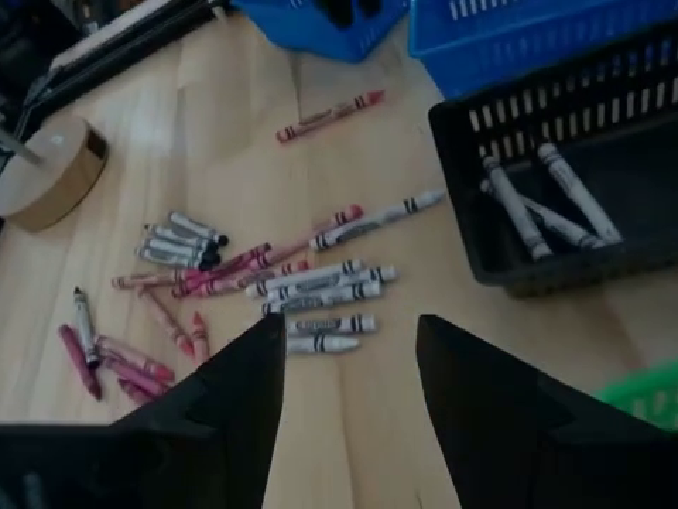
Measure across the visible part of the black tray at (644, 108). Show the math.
Real size ≈ 10.8 cm
Edge pixels: (592, 53), (651, 268)
Size in pixels = √((651 - 592)² + (268 - 53)²) = 223 px
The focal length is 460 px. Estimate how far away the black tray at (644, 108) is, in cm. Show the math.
Distance from the camera = focal length · real size / size in pixels = 460 · 10.8 / 223 = 22.3 cm
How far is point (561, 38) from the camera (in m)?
0.248
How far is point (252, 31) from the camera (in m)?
0.502
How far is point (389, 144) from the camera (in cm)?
32.3
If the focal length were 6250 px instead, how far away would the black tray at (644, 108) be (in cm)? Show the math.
Distance from the camera = focal length · real size / size in pixels = 6250 · 10.8 / 223 = 302.7 cm
